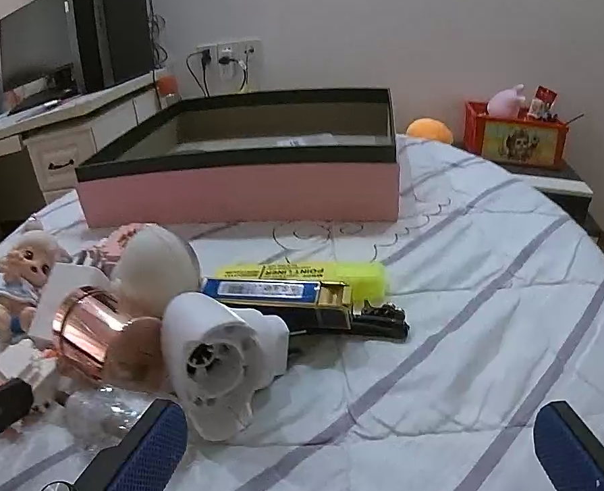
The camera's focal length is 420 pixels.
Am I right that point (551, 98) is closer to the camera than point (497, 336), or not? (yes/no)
No.
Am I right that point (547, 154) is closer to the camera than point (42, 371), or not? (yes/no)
No.
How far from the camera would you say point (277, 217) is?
32.1 centimetres.
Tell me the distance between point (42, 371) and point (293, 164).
21.3 centimetres.
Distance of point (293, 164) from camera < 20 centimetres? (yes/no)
No.
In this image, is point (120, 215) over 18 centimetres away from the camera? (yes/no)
Yes.
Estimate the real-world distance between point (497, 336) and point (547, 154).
123.7 centimetres.
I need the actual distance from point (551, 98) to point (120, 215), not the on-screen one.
145.6 centimetres.
